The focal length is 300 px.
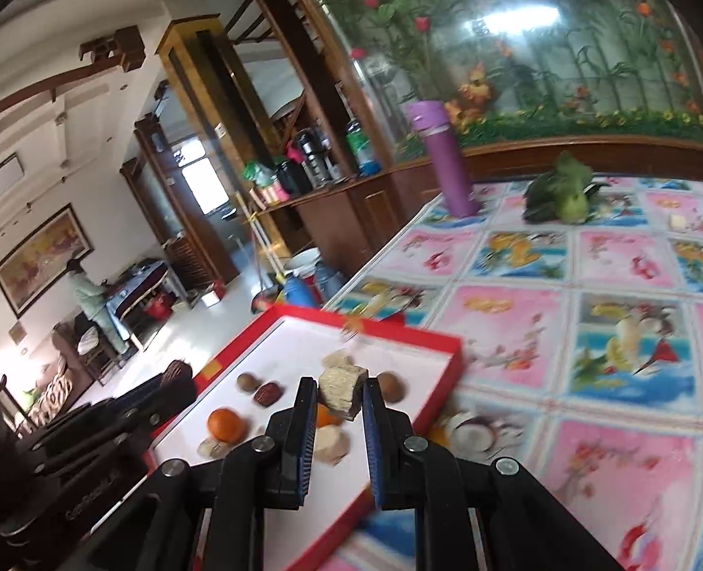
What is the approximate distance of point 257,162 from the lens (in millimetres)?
1989

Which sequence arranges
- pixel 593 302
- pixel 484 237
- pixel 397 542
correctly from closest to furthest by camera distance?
pixel 397 542, pixel 593 302, pixel 484 237

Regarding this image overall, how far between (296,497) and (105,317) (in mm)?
3844

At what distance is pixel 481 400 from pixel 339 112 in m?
1.690

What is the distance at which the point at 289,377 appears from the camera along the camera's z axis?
0.980 feet

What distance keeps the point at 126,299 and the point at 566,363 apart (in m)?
3.771

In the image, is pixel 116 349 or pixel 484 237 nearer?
pixel 484 237

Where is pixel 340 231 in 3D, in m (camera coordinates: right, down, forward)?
(-0.062, -0.309, 1.689)

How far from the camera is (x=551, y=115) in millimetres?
914

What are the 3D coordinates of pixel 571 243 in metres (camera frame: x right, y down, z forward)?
(0.292, -0.062, 0.320)

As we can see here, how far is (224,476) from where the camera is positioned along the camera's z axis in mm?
59

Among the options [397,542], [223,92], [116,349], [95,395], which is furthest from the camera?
[116,349]

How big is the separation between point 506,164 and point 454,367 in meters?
1.202

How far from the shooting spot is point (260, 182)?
6.110 feet

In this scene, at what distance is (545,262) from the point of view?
1.023 ft

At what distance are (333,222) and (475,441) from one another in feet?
5.160

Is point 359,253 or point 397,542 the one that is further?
point 359,253

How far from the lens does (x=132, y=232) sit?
12.607 ft

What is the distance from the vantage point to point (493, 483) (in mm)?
60

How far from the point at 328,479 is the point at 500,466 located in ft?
0.517

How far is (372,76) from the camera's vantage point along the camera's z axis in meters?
1.251

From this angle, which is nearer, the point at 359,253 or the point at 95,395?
the point at 359,253

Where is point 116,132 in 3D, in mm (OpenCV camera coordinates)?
(-3324, -2308, 2928)
